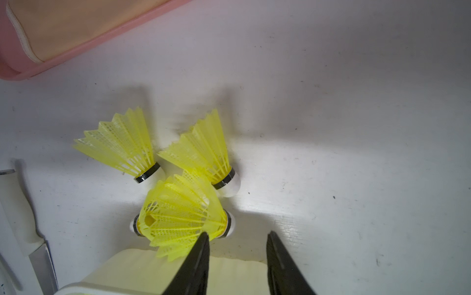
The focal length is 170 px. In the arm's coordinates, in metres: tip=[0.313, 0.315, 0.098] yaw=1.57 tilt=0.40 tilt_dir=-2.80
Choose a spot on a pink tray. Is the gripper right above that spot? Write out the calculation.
Pink tray: at (89, 44)
Spot straight below the gripper: (246, 189)
Offset right in the picture ≈ -0.172 m
Offset up in the picture ≈ 0.146 m
Picture right, in the arm's axes = (cos(yaw), sin(yaw)) = (cos(1.57), sin(1.57)) = (0.001, 1.000)
Picture up, in the arm's axes = (-sin(yaw), cos(yaw)) = (-1.000, 0.001)
Move = offset right × picture right + offset up × picture up = -0.172 × (0.001, 1.000) + 0.146 × (-1.000, 0.001) = (-0.146, -0.172) m
New position = tip + move = (0.313, 0.315) + (-0.146, -0.172) = (0.167, 0.143) m
Length of the move = √((-0.146)² + (-0.172)²) = 0.226 m
Lined up (within 0.02 m)? 0.226 ≥ 0.02, so no
